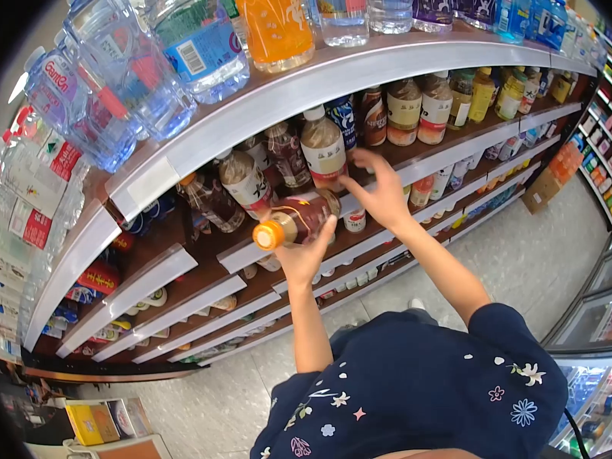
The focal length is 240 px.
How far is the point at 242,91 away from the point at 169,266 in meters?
0.31

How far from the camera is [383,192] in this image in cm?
33.2

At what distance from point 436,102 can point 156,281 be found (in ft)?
2.04

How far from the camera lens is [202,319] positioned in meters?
0.81

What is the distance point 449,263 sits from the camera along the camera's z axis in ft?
1.08

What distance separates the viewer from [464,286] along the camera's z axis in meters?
0.32

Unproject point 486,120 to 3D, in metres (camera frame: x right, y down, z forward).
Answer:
(0.489, -0.316, 0.454)

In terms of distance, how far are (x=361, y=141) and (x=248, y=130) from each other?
33.9 centimetres

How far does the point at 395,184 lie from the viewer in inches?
12.99

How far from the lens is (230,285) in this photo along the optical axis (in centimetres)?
55.3

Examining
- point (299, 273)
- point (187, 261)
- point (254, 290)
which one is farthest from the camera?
point (254, 290)

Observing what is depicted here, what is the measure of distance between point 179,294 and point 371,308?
123.1 cm

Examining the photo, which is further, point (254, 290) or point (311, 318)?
point (254, 290)

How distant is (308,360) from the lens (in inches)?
14.27

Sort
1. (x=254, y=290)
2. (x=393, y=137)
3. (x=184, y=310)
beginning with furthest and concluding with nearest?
(x=254, y=290), (x=184, y=310), (x=393, y=137)

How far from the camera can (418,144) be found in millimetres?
463

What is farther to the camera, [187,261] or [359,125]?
[359,125]

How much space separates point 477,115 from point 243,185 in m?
0.57

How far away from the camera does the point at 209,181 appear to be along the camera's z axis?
347mm

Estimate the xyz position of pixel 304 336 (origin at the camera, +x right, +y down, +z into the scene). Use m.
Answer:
(-0.004, 0.176, 0.358)

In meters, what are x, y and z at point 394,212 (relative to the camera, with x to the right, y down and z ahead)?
(0.134, -0.028, 0.337)

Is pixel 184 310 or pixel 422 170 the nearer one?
pixel 422 170

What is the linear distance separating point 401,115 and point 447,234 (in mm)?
1148
